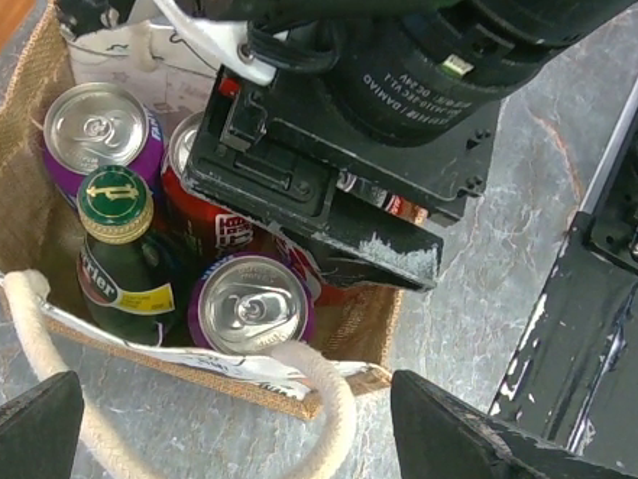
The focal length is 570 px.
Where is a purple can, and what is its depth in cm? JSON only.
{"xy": [96, 125], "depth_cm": 29.1}
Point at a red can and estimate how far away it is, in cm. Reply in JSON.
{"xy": [214, 233], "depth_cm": 30.1}
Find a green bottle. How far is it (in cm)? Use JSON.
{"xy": [132, 280], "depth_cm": 26.8}
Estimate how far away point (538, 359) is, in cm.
40.6
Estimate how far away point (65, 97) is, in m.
0.284
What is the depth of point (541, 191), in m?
0.436
